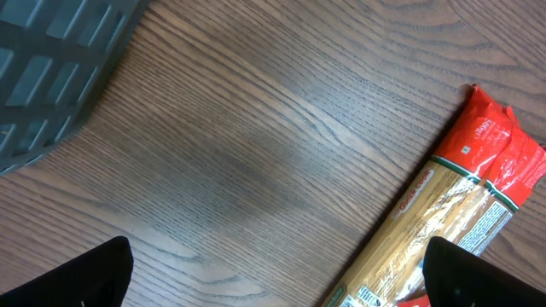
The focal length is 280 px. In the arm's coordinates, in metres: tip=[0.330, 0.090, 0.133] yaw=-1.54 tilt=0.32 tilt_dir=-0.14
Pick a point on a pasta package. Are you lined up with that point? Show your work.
Pasta package: at (482, 171)
Going straight down, the gripper lands at: (263, 171)
Offset right in the picture ~ 0.172 m
Offset up in the picture ~ 0.005 m
Picture right, in the arm's axes = (cos(yaw), sin(yaw)) = (cos(-1.54), sin(-1.54)) = (0.031, -1.000)
Picture up, in the arm's axes = (-sin(yaw), cos(yaw)) = (1.000, 0.031)
Move = offset right * picture right + offset up * picture up = 0.172 * (0.031, -1.000) + 0.005 * (1.000, 0.031) = (0.010, -0.172) m
New position = tip + move = (0.330, 0.090) + (0.010, -0.172) = (0.340, -0.082) m
Length of the move = sqrt(0.010**2 + (-0.172)**2) = 0.172 m
Lined up (within 0.02 m)? 0.172 >= 0.02, so no
